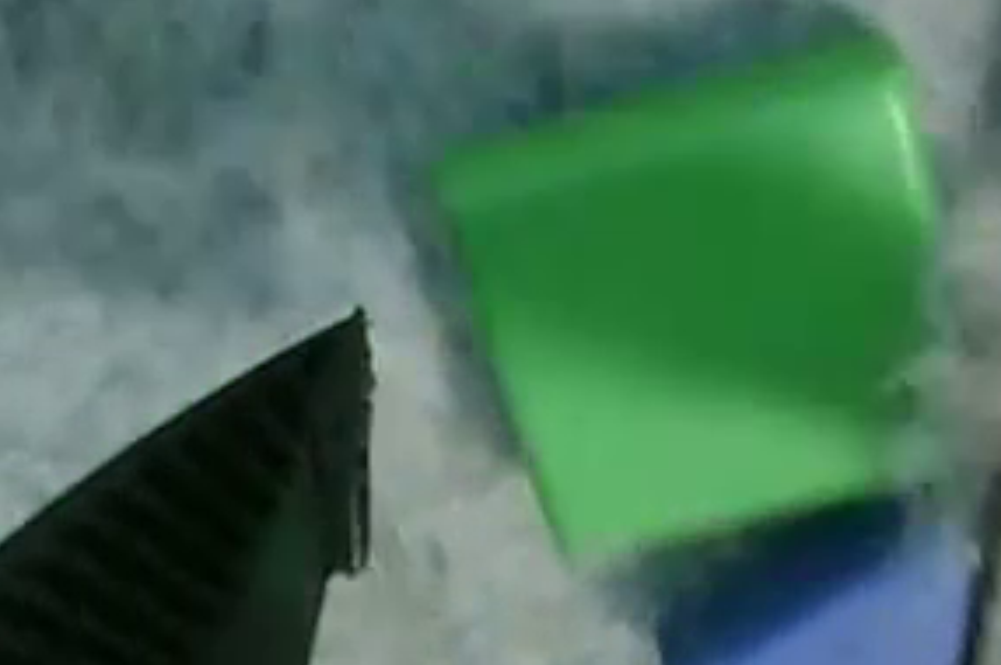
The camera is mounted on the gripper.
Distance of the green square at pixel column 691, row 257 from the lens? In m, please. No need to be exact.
0.11 meters from the camera.
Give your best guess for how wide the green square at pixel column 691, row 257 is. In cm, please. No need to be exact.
My estimate is 3 centimeters.
